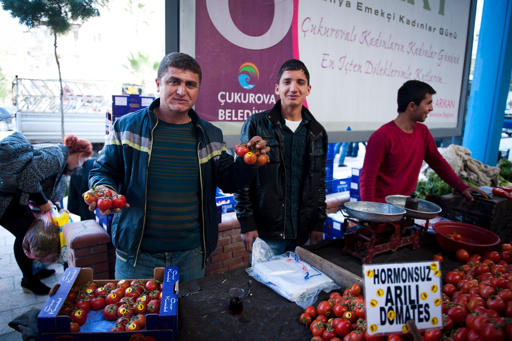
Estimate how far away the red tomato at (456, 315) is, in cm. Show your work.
Edges: (449, 308), (461, 323)
True size: about 7.9 cm
Size in the image = sqrt((461 - 449)^2 + (323 - 308)^2) = 19 px
Focal length: about 320 px
Depth = focal length * true size / size in the image = 320 * 7.9 / 19 = 133.1 cm
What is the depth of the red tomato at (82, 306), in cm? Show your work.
Edges: (74, 305), (90, 305)
True size: about 7.3 cm
Size in the image = 90 - 74 = 16 px
Depth = focal length * true size / size in the image = 320 * 7.3 / 16 = 146.0 cm
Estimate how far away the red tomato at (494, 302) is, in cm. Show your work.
Edges: (486, 303), (505, 303)
True size: about 7.9 cm
Size in the image = 505 - 486 = 19 px
Depth = focal length * true size / size in the image = 320 * 7.9 / 19 = 133.1 cm
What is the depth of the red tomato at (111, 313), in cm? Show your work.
Edges: (110, 304), (110, 320)
True size: about 7.5 cm
Size in the image = 320 - 304 = 16 px
Depth = focal length * true size / size in the image = 320 * 7.5 / 16 = 150.0 cm
